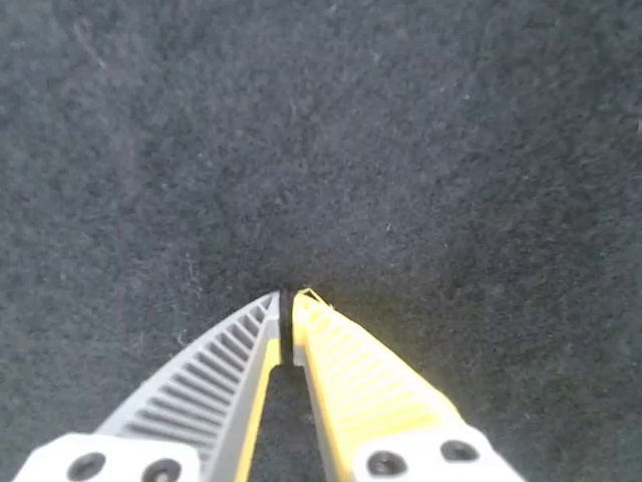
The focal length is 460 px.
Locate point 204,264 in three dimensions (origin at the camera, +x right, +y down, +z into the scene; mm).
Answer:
(-25, 7, 108)

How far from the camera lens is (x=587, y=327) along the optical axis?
0.118 metres

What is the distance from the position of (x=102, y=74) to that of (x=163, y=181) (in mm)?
23

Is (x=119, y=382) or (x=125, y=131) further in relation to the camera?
(x=119, y=382)

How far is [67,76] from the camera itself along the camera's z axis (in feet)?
0.294

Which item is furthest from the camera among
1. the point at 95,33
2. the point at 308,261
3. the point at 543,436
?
the point at 543,436

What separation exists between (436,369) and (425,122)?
0.066 meters

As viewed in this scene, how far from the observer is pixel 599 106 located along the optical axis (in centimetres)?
9.4

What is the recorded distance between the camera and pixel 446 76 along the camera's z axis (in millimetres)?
91

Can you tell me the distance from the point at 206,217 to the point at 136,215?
0.015 meters

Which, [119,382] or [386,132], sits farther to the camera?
[119,382]

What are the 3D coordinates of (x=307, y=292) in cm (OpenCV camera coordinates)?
(-0.1, 1.4, 11.2)

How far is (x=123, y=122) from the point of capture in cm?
9.3

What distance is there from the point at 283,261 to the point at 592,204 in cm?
7.1

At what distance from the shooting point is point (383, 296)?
113 mm

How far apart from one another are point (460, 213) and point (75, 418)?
0.382ft

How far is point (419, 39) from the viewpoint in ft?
0.288

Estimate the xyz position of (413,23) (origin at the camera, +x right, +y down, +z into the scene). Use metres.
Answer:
(0.020, -0.040, 0.087)

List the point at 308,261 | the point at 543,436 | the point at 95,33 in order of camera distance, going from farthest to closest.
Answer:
the point at 543,436
the point at 308,261
the point at 95,33

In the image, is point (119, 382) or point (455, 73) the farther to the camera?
point (119, 382)

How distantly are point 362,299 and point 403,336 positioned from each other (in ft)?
0.052

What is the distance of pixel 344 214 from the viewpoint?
10.3cm

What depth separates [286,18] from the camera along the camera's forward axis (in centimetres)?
8.6
